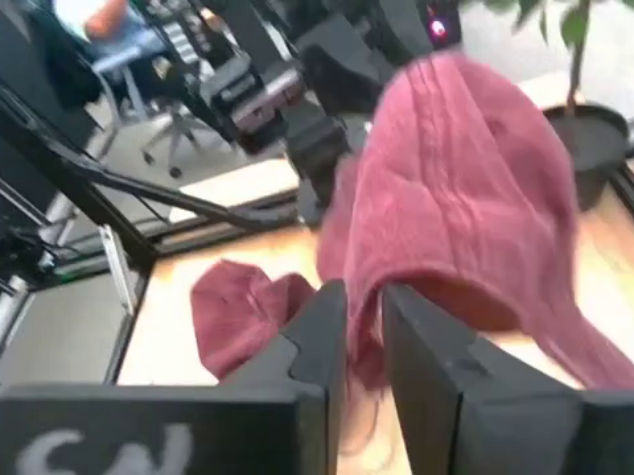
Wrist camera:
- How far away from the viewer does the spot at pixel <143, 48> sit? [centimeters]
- The depth is 202 centimeters.
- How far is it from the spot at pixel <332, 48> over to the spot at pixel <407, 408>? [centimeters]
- approx 22 centimeters
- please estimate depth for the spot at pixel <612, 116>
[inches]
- Its depth is about 20 inches.
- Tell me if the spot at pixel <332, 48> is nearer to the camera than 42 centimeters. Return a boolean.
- True
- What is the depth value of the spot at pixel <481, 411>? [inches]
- Somewhere near 2 inches.
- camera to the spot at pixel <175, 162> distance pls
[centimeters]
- Approximately 256 centimeters.
